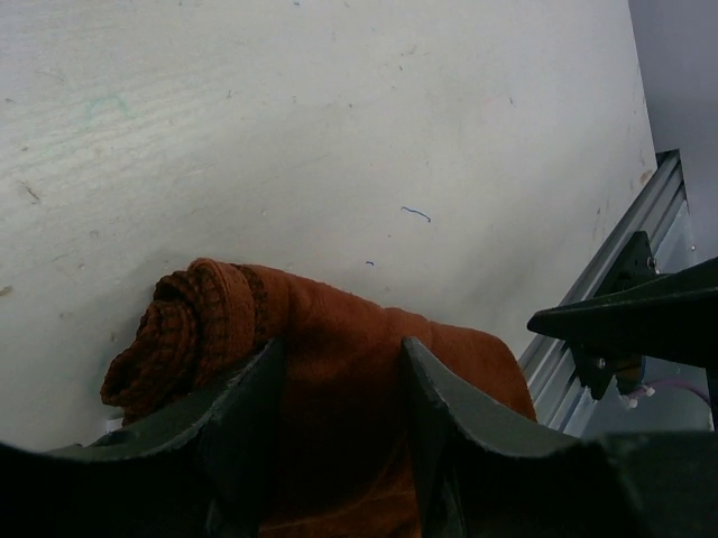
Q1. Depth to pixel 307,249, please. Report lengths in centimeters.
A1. 19.3 cm.

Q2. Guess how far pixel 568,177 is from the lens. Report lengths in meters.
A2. 0.368 m.

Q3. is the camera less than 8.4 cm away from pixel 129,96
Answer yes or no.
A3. No.

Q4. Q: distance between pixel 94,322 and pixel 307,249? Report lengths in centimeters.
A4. 8.6 cm.

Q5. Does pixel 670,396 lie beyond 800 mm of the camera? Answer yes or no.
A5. No.

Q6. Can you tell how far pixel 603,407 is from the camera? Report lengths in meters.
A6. 0.397 m.

